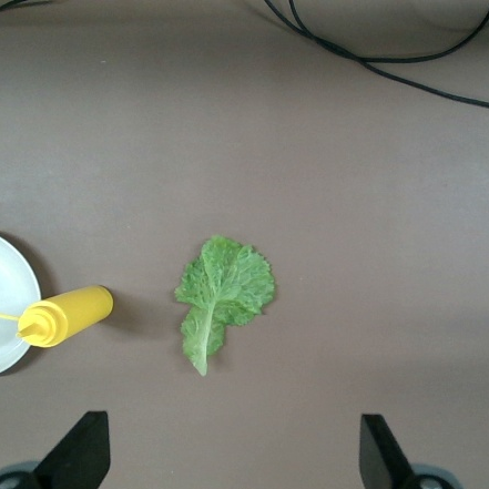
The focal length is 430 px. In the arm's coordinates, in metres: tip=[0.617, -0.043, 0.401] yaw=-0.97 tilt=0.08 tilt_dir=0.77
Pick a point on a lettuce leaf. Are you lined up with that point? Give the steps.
Lettuce leaf: at (221, 293)
Where the gripper would land: (259, 302)
Error right in the image ≈ -0.049 m
Error up in the image ≈ 0.014 m
Image right, in the arm's axes = (cos(yaw), sin(yaw)) = (cos(-0.97), sin(-0.97)) = (0.565, -0.825)
Image up, in the arm's axes = (-sin(yaw), cos(yaw)) = (0.825, 0.565)
Move = error right × image right + error up × image up = -0.049 × (0.565, -0.825) + 0.014 × (0.825, 0.565) = (-0.016, 0.048) m
New position = tip + move = (0.617, -0.043) + (-0.016, 0.048) = (0.601, 0.005) m
Length of the move = √((-0.016)² + 0.048²) = 0.051 m
Lined up (within 0.02 m)? 0.051 ≥ 0.02, so no
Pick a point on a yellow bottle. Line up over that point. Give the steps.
Yellow bottle: at (68, 316)
Where the gripper would land: (259, 302)
Error right in the image ≈ -0.195 m
Error up in the image ≈ 0.002 m
Image right, in the arm's axes = (cos(yaw), sin(yaw)) = (cos(-0.97), sin(-0.97)) = (0.565, -0.825)
Image up, in the arm's axes = (-sin(yaw), cos(yaw)) = (0.825, 0.565)
Move = error right × image right + error up × image up = -0.195 × (0.565, -0.825) + 0.002 × (0.825, 0.565) = (-0.109, 0.162) m
New position = tip + move = (0.617, -0.043) + (-0.109, 0.162) = (0.508, 0.119) m
Length of the move = √((-0.109)² + 0.162²) = 0.195 m
Lined up before moving (within 0.02 m)? 0.195 ≥ 0.02, so no
